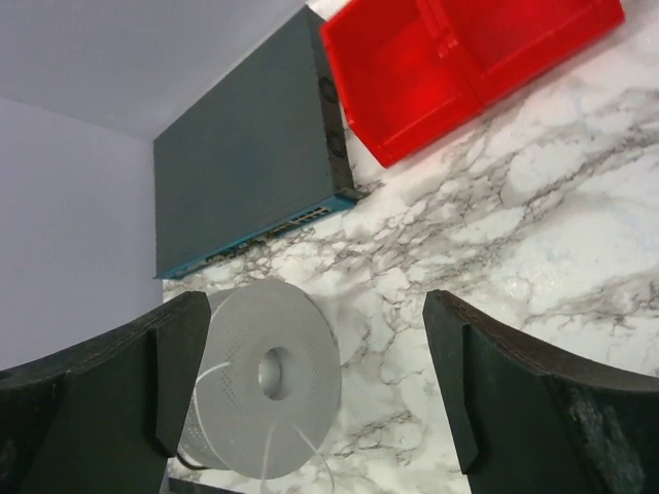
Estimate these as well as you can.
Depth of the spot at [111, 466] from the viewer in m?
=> About 0.085 m from the camera.
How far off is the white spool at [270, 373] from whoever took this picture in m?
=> Maybe 0.449 m.
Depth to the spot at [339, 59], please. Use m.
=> 0.458 m or so.
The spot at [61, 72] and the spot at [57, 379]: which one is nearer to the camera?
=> Should be the spot at [57, 379].
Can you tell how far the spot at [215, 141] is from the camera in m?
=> The depth is 0.665 m.
